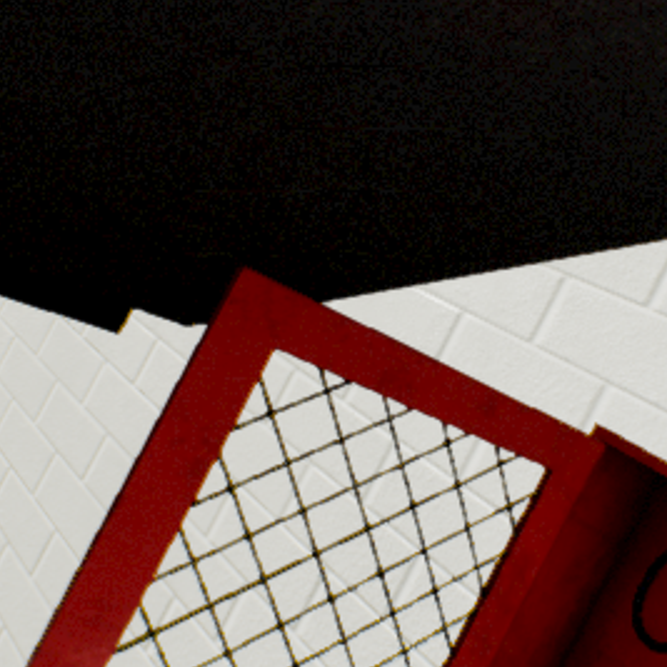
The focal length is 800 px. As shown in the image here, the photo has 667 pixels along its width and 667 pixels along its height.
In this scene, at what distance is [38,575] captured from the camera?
261 centimetres

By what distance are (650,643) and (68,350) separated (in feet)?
7.14

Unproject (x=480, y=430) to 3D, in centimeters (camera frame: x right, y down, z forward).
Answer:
(21, 13, 109)

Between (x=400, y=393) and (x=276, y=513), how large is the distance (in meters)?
1.09

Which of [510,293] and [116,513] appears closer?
[116,513]

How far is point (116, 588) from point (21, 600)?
74.1 inches

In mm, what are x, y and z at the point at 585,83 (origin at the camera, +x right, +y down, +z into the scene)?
(361, -355, 1082)

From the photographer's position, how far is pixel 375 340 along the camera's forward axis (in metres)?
0.99

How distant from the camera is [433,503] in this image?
1.73 meters

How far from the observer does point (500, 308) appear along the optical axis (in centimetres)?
175

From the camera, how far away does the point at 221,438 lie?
0.95 metres

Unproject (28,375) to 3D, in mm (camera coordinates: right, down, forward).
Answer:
(-1052, 143, 3009)

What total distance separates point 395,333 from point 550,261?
43 centimetres

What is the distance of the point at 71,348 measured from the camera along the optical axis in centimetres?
288

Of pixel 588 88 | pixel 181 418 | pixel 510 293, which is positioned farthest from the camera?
pixel 510 293

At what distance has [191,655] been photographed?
2080mm

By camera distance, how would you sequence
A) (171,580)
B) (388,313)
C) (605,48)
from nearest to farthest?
(605,48)
(388,313)
(171,580)

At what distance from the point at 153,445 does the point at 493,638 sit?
615 millimetres

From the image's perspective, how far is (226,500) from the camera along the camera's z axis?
7.07ft

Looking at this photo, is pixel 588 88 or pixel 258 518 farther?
pixel 258 518

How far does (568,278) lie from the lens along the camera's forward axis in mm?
1654

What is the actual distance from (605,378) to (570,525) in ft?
1.31

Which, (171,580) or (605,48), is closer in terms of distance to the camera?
(605,48)
